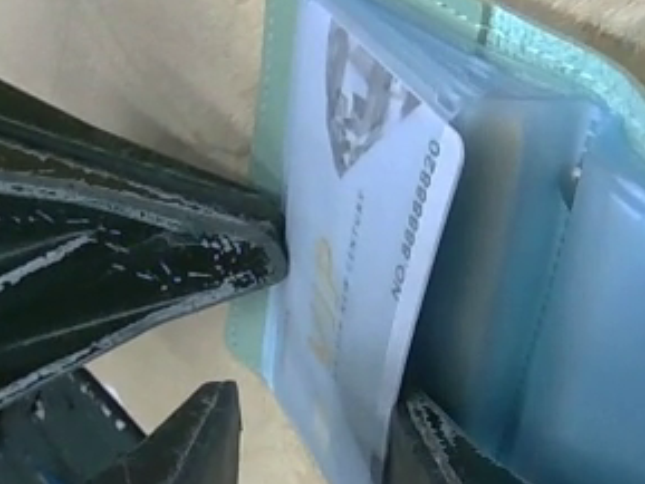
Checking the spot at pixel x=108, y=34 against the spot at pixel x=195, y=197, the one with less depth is the spot at pixel x=195, y=197.
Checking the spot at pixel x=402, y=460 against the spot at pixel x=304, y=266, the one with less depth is the spot at pixel x=402, y=460.
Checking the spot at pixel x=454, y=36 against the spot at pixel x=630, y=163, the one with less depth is the spot at pixel x=630, y=163.
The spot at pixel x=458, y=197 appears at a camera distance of 12.4 centimeters.
